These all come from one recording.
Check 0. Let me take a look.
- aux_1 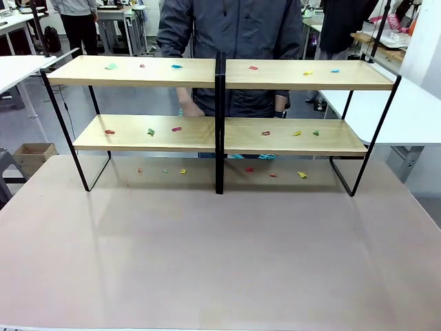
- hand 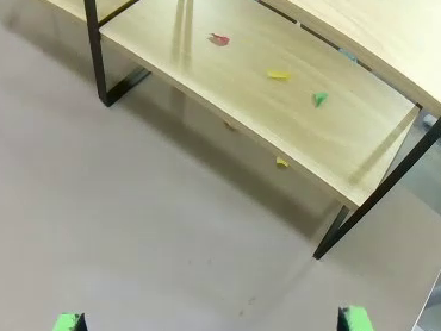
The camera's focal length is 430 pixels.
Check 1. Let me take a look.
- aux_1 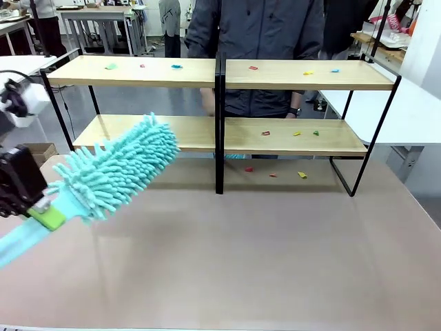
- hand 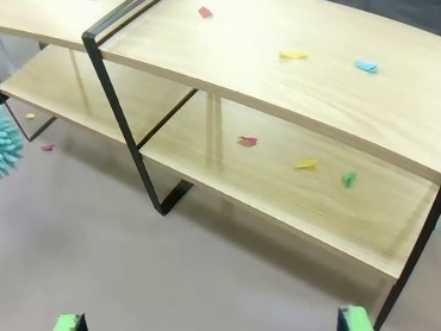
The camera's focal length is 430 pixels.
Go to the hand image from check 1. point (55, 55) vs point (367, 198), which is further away point (55, 55)
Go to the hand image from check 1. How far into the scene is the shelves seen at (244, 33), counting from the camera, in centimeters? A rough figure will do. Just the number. 46
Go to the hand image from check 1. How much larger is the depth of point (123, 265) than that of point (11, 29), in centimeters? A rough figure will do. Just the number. 10
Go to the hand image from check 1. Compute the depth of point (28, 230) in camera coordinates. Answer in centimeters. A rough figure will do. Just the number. 75
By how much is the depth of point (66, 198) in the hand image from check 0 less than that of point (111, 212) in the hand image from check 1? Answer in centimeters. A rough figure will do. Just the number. 17
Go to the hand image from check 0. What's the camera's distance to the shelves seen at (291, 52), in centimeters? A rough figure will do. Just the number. 56
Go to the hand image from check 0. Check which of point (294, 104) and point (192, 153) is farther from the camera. point (192, 153)
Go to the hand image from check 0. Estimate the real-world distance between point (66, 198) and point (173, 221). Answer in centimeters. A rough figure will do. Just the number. 16
